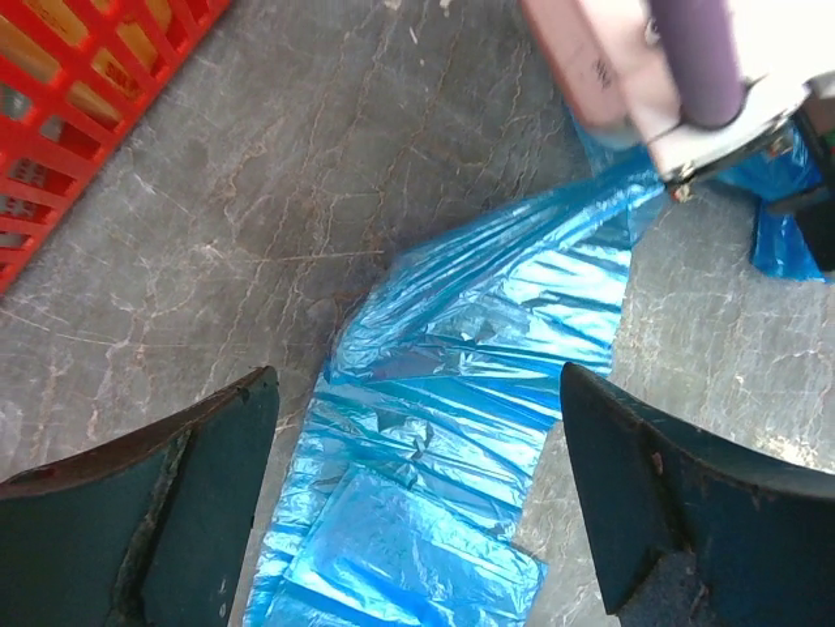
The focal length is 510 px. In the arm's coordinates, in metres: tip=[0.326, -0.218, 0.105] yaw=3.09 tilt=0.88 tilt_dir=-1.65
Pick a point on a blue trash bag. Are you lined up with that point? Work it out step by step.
Blue trash bag: at (436, 395)
Spot straight below the gripper: (414, 365)
Offset right in the image ~ 0.011 m
Offset up in the image ~ -0.016 m
Image right, in the arm's axes = (cos(yaw), sin(yaw)) = (cos(3.09), sin(3.09)) = (-0.999, 0.052)
Image up, in the arm's axes = (-sin(yaw), cos(yaw)) = (-0.052, -0.999)
Move = offset right * image right + offset up * image up = 0.011 * (-0.999, 0.052) + (-0.016) * (-0.052, -0.999) = (-0.010, 0.017) m
Goal = tip + move = (0.326, -0.218) + (-0.010, 0.017) = (0.316, -0.201) m
Length of the move = sqrt((-0.010)**2 + 0.017**2) = 0.01972 m
Lined up (within 0.02 m)? 0.01972 < 0.02, so yes
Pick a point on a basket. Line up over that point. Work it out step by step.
Basket: at (85, 64)
Spot straight below the gripper: (414, 365)
Offset right in the image ~ -0.114 m
Offset up in the image ~ 0.106 m
Image right, in the arm's axes = (cos(yaw), sin(yaw)) = (cos(3.09), sin(3.09)) = (-0.999, 0.052)
Image up, in the arm's axes = (-sin(yaw), cos(yaw)) = (-0.052, -0.999)
Move = offset right * image right + offset up * image up = -0.114 * (-0.999, 0.052) + 0.106 * (-0.052, -0.999) = (0.108, -0.112) m
Goal = tip + move = (0.326, -0.218) + (0.108, -0.112) = (0.434, -0.330) m
Length of the move = sqrt(0.108**2 + (-0.112)**2) = 0.156 m
Lined up to begin with (within 0.02 m)? 0.156 >= 0.02, so no
